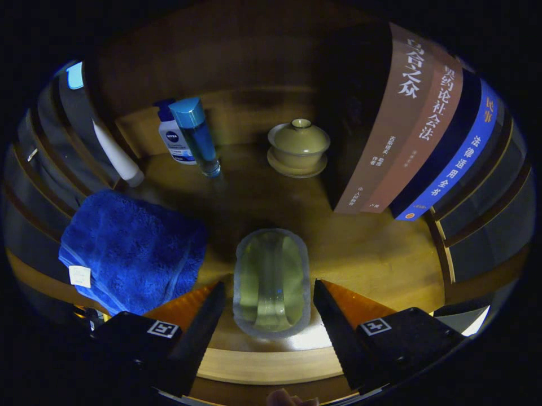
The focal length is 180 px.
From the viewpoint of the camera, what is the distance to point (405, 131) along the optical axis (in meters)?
0.105

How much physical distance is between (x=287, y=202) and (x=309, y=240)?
6.4 cm

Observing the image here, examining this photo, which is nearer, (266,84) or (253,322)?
(253,322)

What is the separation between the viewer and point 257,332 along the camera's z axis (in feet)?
0.414

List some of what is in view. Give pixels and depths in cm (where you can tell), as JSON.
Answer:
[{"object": "blue-capped clear bottle", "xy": [198, 135]}, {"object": "folded blue towel", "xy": [133, 251], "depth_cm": 13.7}, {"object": "white bottle", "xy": [170, 138], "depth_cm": 23.1}, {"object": "white tube", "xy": [118, 155], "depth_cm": 20.4}, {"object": "clear glass", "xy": [272, 282]}, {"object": "pale green lidded cup", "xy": [298, 145], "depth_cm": 20.8}]

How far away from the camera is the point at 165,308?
8.3cm

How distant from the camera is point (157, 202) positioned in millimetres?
247

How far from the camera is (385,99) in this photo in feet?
0.280

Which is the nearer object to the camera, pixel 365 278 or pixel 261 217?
pixel 365 278

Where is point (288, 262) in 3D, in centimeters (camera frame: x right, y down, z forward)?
(1.5, 5.9, 15.3)

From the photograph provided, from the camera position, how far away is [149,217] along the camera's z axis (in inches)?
6.28

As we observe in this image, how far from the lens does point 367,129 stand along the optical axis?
4.70 inches

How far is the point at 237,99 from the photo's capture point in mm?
224

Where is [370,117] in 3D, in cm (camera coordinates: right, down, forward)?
(7.5, -7.5, 11.1)

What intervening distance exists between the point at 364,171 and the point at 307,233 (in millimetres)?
103

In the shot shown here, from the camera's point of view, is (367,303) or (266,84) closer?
(367,303)

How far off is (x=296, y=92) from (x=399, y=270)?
302mm
